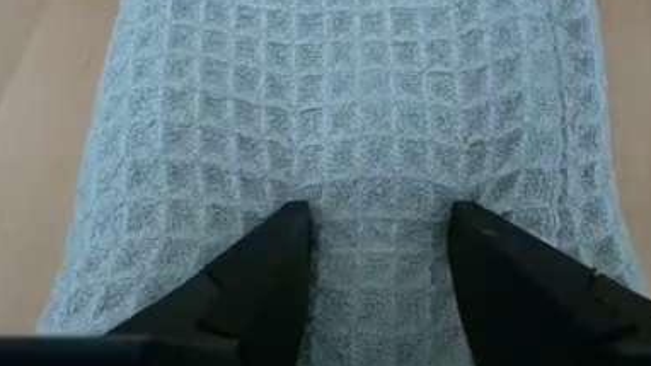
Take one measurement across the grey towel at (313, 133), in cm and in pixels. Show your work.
Actual span: about 10.1 cm
Edge pixels: (91, 133), (607, 133)
Apparent span = 607 - 91 = 516 px
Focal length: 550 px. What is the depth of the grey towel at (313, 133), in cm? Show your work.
Depth = focal length * actual span / apparent span = 550 * 10.1 / 516 = 10.8 cm
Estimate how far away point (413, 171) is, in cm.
10.7
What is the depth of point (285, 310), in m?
0.082
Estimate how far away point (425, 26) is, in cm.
11.9
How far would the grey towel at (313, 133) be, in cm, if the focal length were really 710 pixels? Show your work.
Depth = focal length * actual span / apparent span = 710 * 10.1 / 516 = 13.9 cm
